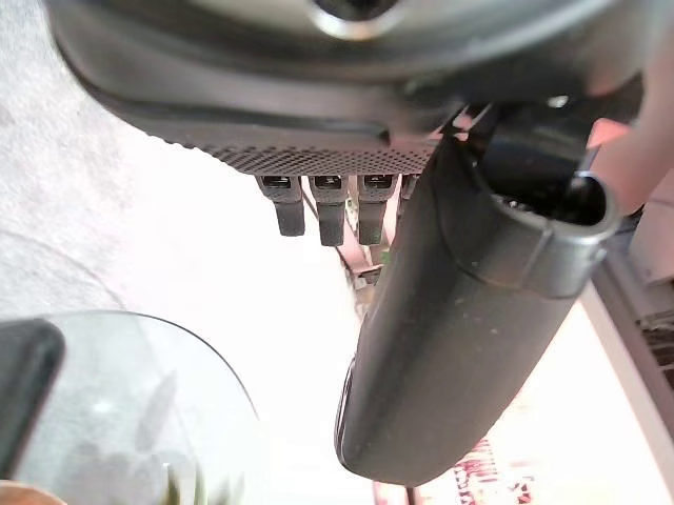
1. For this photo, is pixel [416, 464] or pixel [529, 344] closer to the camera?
pixel [529, 344]
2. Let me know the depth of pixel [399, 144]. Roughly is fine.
3 in
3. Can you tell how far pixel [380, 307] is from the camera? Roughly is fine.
3 in
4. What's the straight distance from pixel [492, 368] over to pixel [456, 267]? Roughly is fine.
1 in
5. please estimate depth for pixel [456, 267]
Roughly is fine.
2 in
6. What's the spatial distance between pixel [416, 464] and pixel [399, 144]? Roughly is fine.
3 in
